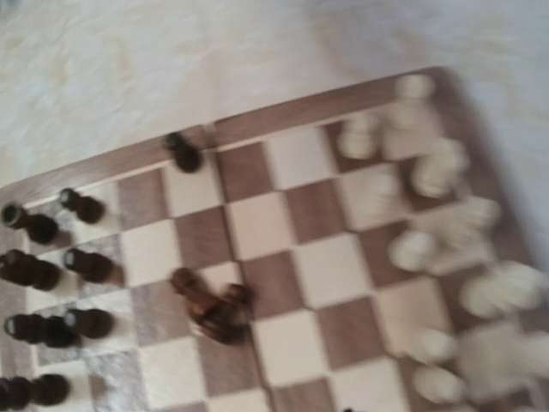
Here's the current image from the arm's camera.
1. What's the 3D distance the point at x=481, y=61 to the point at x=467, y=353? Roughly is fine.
189 mm
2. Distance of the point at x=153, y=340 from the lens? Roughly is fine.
205 mm
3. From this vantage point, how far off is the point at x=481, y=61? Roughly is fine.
265 mm
